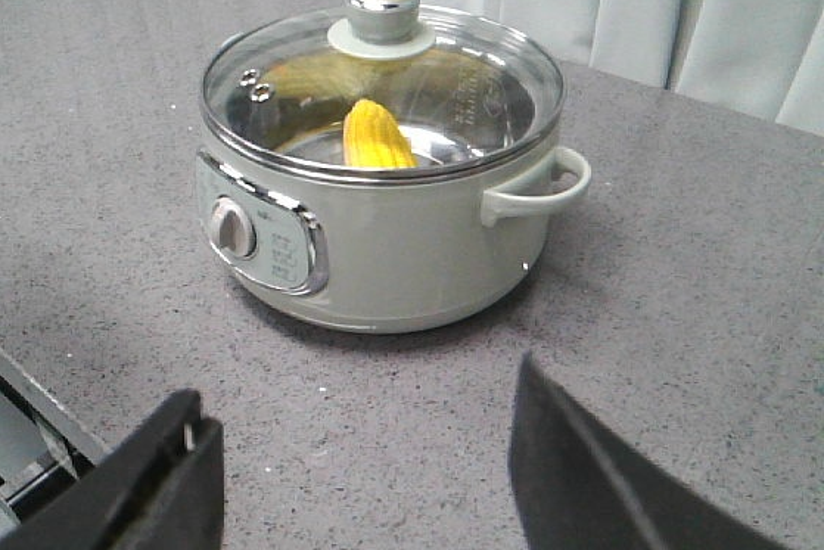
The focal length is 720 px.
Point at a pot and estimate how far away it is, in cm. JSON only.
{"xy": [354, 248], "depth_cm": 41.4}
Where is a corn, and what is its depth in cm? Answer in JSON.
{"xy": [373, 140], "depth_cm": 50.7}
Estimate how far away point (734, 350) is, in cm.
47.1
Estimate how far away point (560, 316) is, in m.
0.50
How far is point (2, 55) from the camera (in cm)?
84.3
